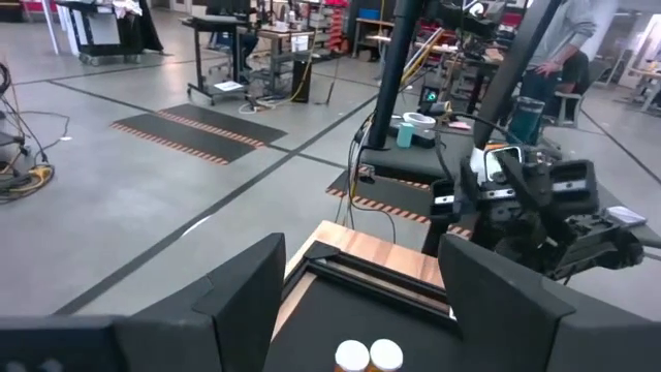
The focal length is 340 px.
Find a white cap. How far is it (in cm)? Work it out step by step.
Location: (386, 354)
Edges: (371, 355), (402, 355)
Apparent size = 402 - 371 = 31 px
Physical size ≈ 4.3 cm
Distance = focal length × physical size / apparent size = 340 × 4.3 / 31 = 47.2 cm
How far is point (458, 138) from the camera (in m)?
1.01
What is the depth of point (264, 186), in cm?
254.9
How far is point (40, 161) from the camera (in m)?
2.43
